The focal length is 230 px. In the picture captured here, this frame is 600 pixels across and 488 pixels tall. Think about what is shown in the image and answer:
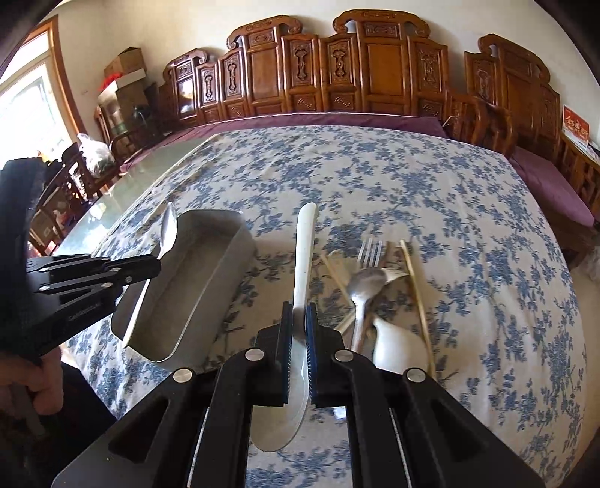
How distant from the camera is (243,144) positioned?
0.601 metres

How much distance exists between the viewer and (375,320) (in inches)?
8.20

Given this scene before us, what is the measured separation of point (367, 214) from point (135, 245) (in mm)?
427

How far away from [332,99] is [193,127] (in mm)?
1059

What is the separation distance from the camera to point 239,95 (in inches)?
48.14

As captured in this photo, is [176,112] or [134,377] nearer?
[134,377]

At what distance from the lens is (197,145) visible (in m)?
0.695

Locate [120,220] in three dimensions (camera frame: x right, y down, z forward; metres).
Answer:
(-0.456, -0.085, 0.460)

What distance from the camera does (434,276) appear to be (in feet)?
0.794

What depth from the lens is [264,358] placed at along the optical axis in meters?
0.077

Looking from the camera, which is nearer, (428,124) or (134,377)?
(134,377)

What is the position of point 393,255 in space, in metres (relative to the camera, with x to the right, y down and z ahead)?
(0.119, 0.002, 0.274)

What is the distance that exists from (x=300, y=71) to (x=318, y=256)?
1.268 meters

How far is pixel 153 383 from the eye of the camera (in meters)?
0.199

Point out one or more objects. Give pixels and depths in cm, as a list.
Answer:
- white ceramic spoon [305,255]: 13.8 cm
- tray [203,263]: 31.0 cm
- steel spoon [364,285]: 23.4 cm
- blue floral tablecloth [413,180]: 37.5 cm

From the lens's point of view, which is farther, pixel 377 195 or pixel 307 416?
pixel 377 195

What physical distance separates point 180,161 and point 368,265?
0.641 metres

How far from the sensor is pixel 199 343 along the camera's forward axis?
0.206 meters
